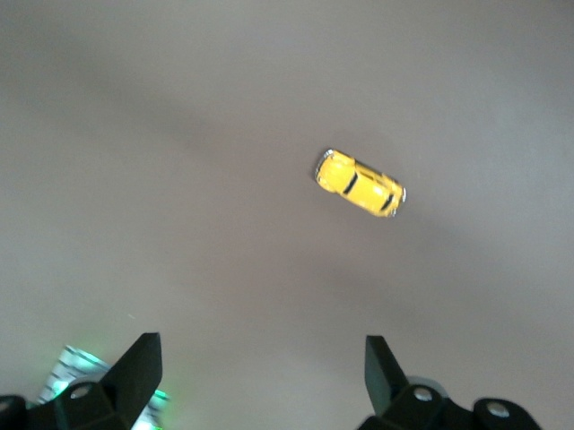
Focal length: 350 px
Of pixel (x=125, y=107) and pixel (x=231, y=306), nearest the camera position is pixel (x=125, y=107).
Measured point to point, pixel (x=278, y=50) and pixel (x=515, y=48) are 25.4 cm apart.
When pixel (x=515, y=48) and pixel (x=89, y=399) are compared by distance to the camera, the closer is pixel (x=89, y=399).
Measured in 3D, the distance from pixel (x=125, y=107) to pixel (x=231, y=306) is 31.4 cm.
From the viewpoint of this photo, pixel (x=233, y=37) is 38.6 cm away.
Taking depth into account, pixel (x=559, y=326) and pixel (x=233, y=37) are 58.2 cm apart.
